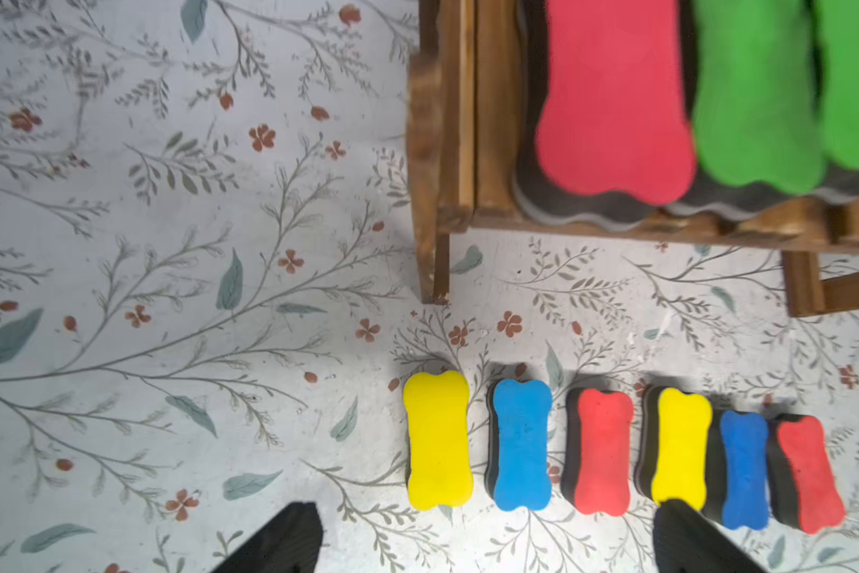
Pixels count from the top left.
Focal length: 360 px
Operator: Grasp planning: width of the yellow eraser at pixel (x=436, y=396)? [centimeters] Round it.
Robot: 3 cm
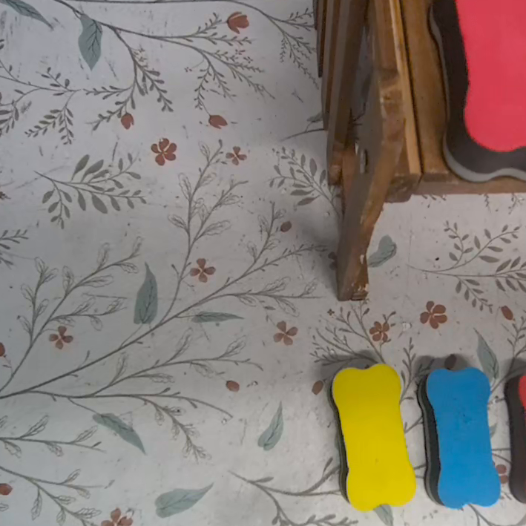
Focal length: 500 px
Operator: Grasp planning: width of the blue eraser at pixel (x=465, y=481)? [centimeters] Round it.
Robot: 3 cm
